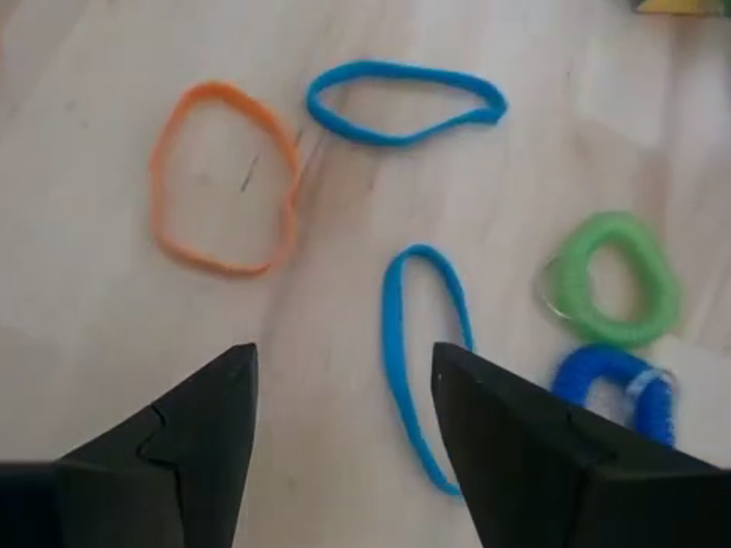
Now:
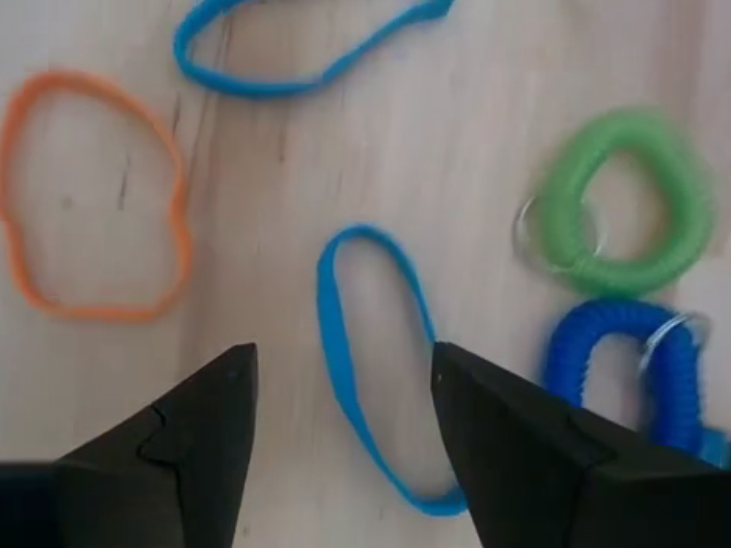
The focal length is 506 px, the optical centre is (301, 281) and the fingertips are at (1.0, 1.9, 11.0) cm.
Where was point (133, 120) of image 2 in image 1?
[266, 132]
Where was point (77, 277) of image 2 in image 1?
[197, 234]
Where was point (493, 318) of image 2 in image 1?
[513, 344]
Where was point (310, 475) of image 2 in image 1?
[357, 442]
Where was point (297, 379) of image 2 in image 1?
[357, 356]
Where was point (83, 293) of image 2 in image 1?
[199, 247]
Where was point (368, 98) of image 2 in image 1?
[436, 163]
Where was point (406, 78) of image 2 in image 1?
[463, 157]
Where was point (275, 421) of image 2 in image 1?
[334, 387]
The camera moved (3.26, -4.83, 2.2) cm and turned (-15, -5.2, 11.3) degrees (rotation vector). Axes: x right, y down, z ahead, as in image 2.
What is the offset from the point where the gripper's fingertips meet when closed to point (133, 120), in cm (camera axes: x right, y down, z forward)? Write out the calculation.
Same point in image 1: (266, 132)
Lens distortion: small
Corrected for the turn = (266, 132) rotated by (15, 5.2, -11.3) degrees = (265, -19)
Disparity in y = -19 - 120 = -139 px
Pixels from centre = -19 - 281 = -300 px
Depth = (focal length · move down - pixels from centre · move ahead) / disparity = (506 · (-4.83) - (-300) · 2.2) / (-139) = (-2443.98 - (-660)) / (-139) = -1783.98 / (-139) = 12.8 cm
Right of the camera = (x - centre x) · depth / focal length = (133 - 301) · 12.8 / 506 = -4.2 cm
Down from the camera = (y - centre y) · depth / focal length = (120 - 281) · 12.8 / 506 = -4.1 cm
Offset = (right, down, depth) - fingertips = (-4.2, -4.1, 12.8) - (1.0, 1.9, 11.0) = (-5.2, -6.0, 1.8) cm
Would closing now pinch that exact spot? no
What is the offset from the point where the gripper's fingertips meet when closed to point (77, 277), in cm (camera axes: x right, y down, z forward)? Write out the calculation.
Same point in image 1: (197, 234)
Lens distortion: small
Corrected for the turn = (197, 234) rotated by (15, 5.2, -11.3) degrees = (219, 115)
Disparity in y = 115 - 277 = -162 px
Pixels from centre = 115 - 281 = -166 px
Depth = (focal length · move down - pixels from centre · move ahead) / disparity = (506 · (-4.83) - (-166) · 2.2) / (-162) = (-2443.98 - (-365.2)) / (-162) = -2078.78 / (-162) = 12.8 cm
Right of the camera = (x - centre x) · depth / focal length = (77 - 301) · 12.8 / 506 = -5.7 cm
Down from the camera = (y - centre y) · depth / focal length = (277 - 281) · 12.8 / 506 = -0.1 cm
Offset = (right, down, depth) - fingertips = (-5.7, -0.1, 12.8) - (1.0, 1.9, 11.0) = (-6.7, -2.0, 1.8) cm
Would closing now pinch that exact spot? no
